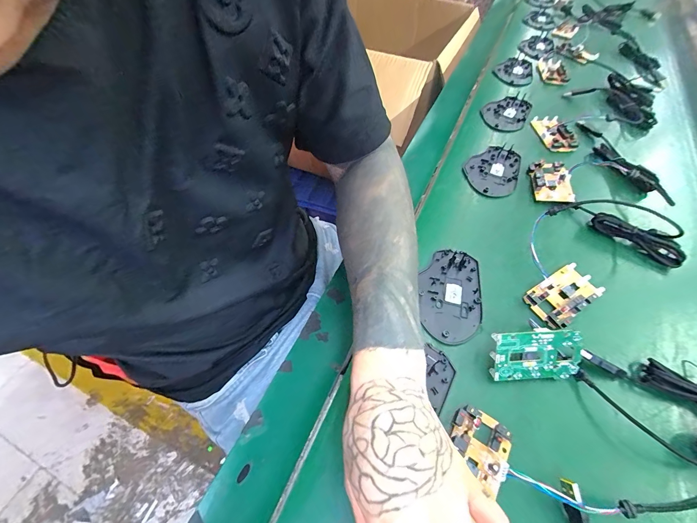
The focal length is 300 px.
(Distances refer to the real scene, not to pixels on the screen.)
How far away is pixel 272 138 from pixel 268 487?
277mm

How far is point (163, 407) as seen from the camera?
931mm

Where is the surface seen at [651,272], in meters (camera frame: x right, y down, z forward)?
(0.355, 0.013, 0.352)

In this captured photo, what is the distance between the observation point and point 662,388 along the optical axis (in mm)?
276

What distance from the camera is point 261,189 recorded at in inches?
10.58

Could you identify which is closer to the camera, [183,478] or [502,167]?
[502,167]

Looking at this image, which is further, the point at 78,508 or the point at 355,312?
the point at 78,508

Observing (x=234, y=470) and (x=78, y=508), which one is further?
(x=78, y=508)

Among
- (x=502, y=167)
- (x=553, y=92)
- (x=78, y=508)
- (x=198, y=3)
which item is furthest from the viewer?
(x=78, y=508)

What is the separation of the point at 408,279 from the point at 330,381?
0.115 m

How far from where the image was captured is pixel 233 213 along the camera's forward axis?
259 mm

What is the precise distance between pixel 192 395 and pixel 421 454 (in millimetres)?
326

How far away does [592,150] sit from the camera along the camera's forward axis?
0.476 meters

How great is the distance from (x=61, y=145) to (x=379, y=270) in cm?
20.0

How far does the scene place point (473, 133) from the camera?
493 millimetres

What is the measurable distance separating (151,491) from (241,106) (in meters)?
1.070

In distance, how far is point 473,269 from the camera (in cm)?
33.6

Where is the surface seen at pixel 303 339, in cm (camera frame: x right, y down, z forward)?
(-4.3, 7.5, 29.0)

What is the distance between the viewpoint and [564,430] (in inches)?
10.40

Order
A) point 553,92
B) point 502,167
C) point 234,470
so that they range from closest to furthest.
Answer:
1. point 234,470
2. point 502,167
3. point 553,92

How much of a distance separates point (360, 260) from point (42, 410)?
4.068ft

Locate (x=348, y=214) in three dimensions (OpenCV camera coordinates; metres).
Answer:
(0.000, -0.043, 0.273)

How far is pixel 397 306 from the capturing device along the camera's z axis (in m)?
0.231
